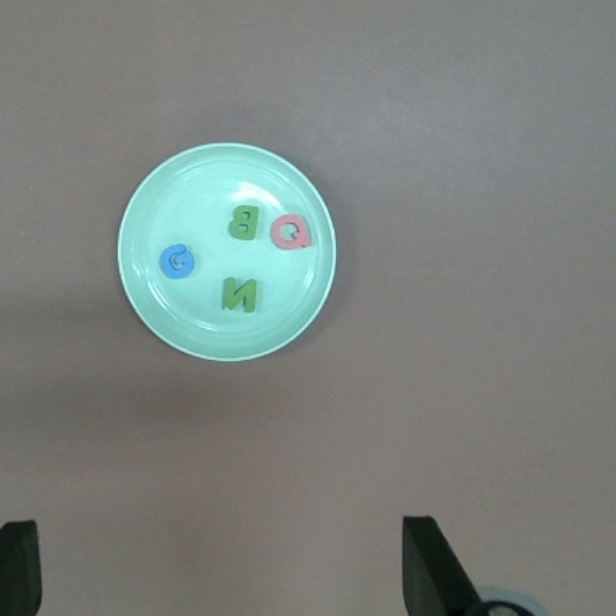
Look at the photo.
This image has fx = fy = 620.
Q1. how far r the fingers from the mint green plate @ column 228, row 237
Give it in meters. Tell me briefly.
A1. About 0.433 metres from the mint green plate.

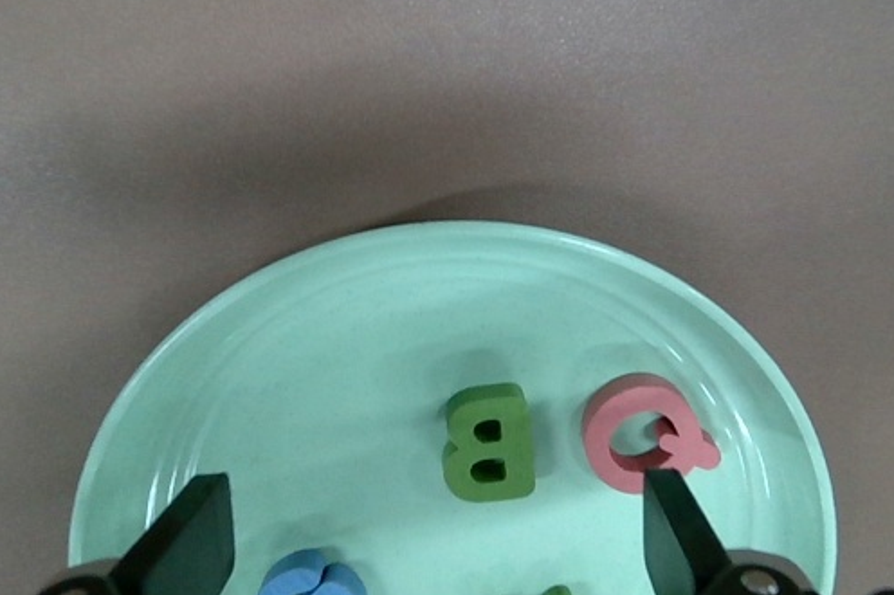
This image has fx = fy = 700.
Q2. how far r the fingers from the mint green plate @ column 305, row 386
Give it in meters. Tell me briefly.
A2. About 0.048 metres from the mint green plate.

